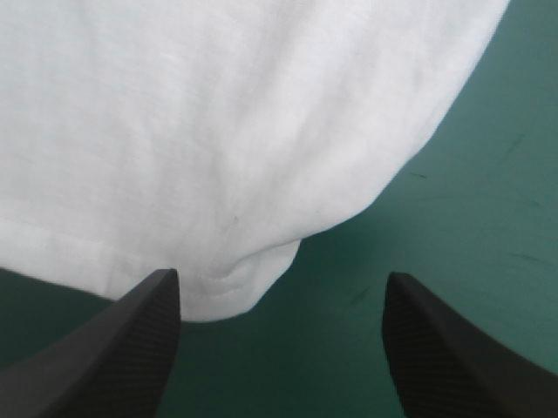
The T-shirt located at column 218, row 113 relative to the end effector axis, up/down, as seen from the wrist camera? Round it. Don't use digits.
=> four centimetres up
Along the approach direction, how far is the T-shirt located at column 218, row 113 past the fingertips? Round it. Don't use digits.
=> five centimetres
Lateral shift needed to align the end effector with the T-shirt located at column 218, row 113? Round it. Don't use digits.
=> two centimetres to the left
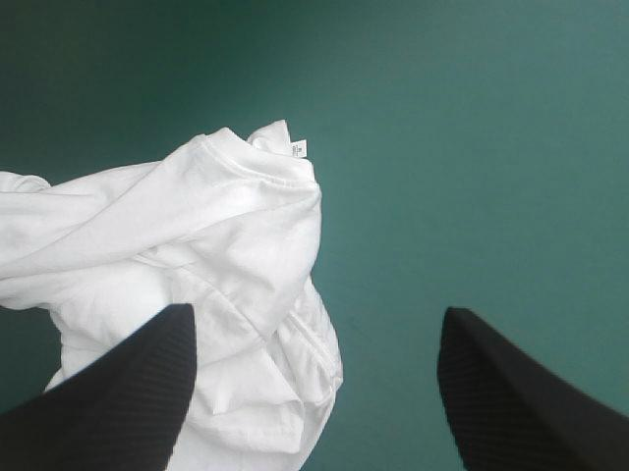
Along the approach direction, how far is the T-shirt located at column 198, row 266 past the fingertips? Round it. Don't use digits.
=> twenty-one centimetres
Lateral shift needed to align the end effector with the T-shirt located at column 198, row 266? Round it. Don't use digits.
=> nine centimetres to the left
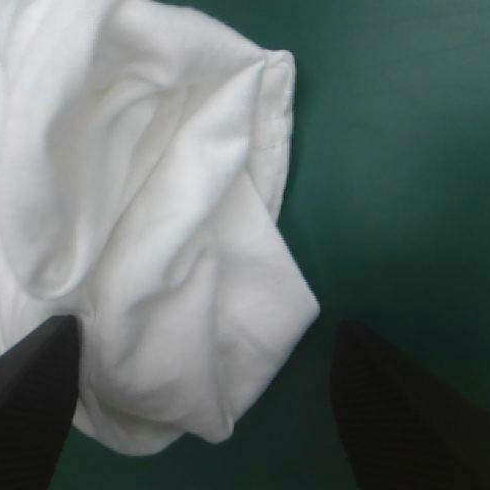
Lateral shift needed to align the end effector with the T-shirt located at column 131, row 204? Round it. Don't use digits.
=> two centimetres to the left
